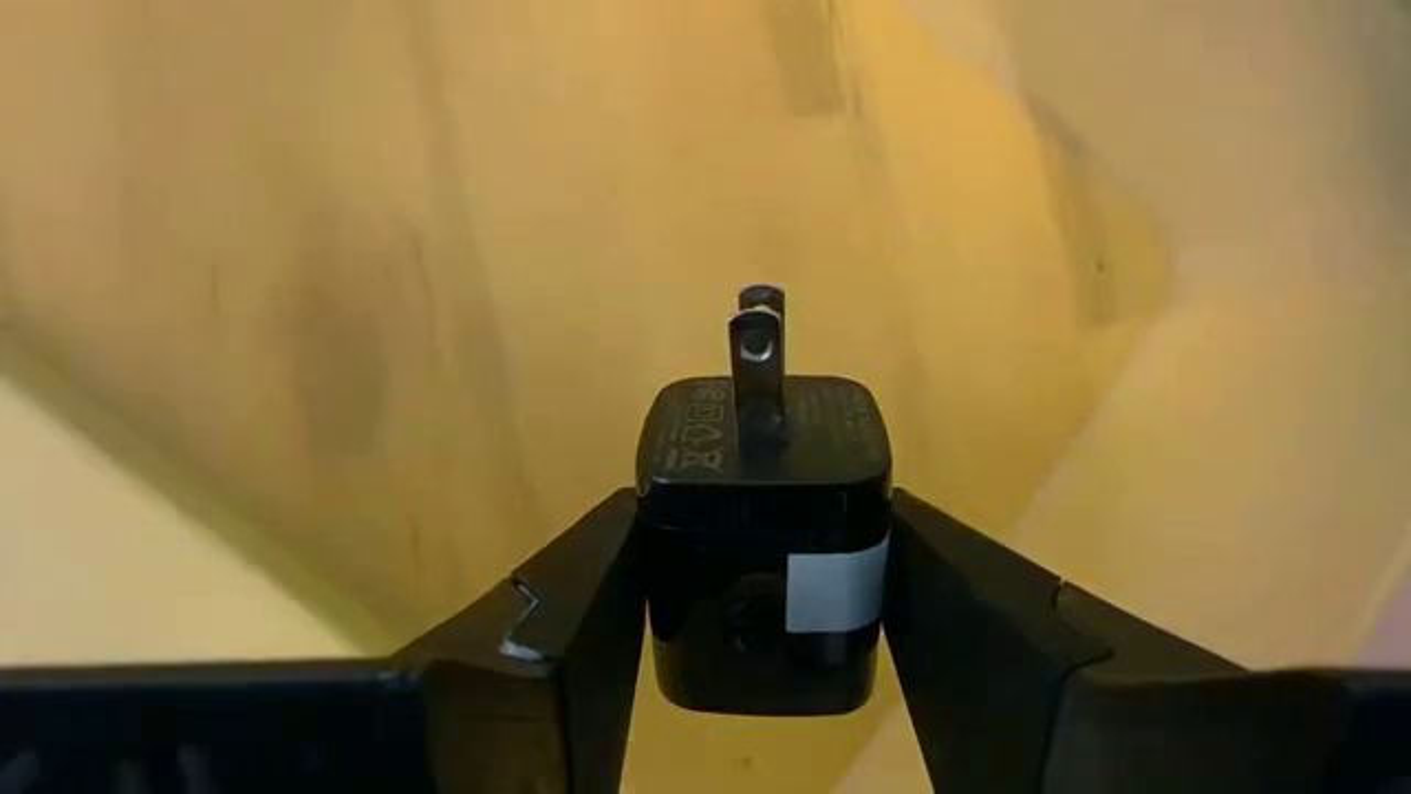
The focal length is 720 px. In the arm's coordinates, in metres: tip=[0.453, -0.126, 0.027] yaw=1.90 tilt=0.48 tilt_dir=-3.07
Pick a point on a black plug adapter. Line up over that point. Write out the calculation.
Black plug adapter: pixel (761, 451)
Going straight down, the gripper lands at: (776, 528)
Gap right in the image ≈ -0.006 m
Gap up in the image ≈ 0.010 m
Image right, in the arm's axes = (cos(yaw), sin(yaw)) = (cos(1.90), sin(1.90)) = (-0.323, 0.946)
Image up, in the arm's axes = (-sin(yaw), cos(yaw)) = (-0.946, -0.323)
Move = gap right · image right + gap up · image up = -0.006 · (-0.323, 0.946) + 0.010 · (-0.946, -0.323) = (-0.008, -0.009) m
New position = tip + move = (0.453, -0.126) + (-0.008, -0.009) = (0.445, -0.135) m
Distance to move = √((-0.008)² + (-0.009)²) = 0.012 m
Already lined up (within 0.02 m)? 0.012 < 0.02, so yes
